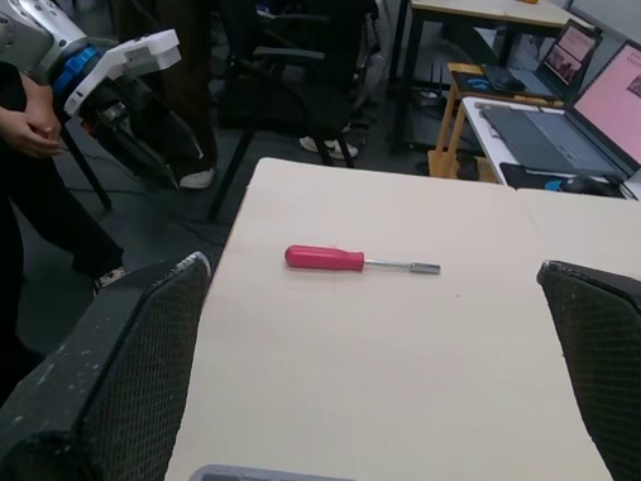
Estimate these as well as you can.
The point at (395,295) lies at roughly 52.6 centimeters from the camera.
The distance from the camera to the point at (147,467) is 7.2 centimeters.
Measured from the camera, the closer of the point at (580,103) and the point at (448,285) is the point at (448,285).
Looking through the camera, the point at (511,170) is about 99.7 centimeters away.
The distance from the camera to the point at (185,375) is 8.8 centimeters.
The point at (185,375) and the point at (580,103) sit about 141.5 centimeters from each other.
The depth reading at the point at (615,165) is 103.1 centimeters.
